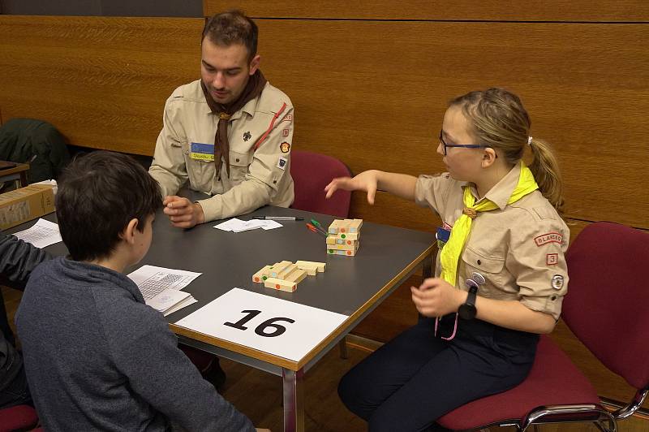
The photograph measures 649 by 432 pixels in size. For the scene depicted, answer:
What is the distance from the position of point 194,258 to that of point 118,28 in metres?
2.40

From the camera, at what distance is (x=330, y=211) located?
2.79 metres

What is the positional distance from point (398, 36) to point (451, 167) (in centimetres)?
123

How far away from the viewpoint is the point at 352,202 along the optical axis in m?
3.23

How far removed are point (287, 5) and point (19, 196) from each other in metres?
1.65

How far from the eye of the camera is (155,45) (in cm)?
359

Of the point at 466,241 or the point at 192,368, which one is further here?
the point at 466,241

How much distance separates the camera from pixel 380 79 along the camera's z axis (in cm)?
293

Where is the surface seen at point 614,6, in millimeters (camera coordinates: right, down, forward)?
(1170, -843, 2355)

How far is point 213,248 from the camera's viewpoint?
6.66ft

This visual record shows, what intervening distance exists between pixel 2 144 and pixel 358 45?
2.69 metres

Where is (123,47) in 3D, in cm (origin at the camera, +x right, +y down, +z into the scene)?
(-129, -108, 374)

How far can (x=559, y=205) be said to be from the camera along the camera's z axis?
1831 mm

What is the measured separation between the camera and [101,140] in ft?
13.3

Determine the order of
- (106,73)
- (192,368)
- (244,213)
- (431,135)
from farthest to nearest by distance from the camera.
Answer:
(106,73) → (431,135) → (244,213) → (192,368)

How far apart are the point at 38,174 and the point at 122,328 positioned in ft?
10.5

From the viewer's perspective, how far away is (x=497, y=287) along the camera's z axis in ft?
5.85

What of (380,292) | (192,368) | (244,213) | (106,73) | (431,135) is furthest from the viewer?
(106,73)

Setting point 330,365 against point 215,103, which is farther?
point 330,365

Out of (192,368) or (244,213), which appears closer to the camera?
(192,368)

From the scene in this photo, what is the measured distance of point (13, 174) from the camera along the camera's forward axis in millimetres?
3379

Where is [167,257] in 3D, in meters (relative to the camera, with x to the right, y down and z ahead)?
(-0.53, 0.14, 1.96)

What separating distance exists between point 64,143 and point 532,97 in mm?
3181
